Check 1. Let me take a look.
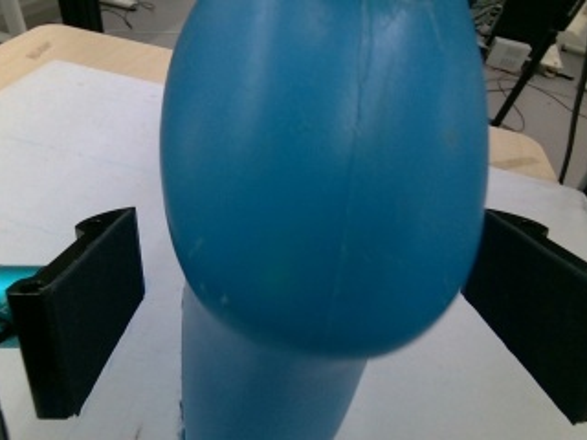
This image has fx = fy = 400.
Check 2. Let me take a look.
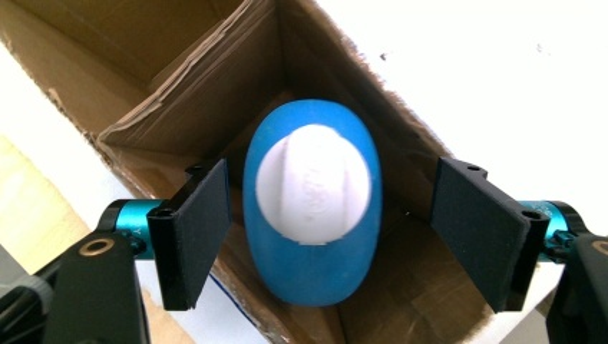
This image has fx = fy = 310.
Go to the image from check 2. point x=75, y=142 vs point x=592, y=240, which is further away point x=75, y=142
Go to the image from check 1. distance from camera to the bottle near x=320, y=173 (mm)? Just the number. 61
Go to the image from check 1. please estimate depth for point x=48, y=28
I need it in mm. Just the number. 460
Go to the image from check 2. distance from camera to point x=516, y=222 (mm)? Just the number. 69
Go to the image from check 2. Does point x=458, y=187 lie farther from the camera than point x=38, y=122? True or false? False
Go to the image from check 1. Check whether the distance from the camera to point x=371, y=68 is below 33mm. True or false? False
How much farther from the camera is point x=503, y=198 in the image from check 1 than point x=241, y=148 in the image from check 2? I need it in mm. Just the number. 63
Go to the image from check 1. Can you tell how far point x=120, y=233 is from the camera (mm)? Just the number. 90
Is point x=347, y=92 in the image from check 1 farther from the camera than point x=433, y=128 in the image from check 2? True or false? False
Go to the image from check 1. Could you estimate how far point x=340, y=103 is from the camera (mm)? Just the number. 61
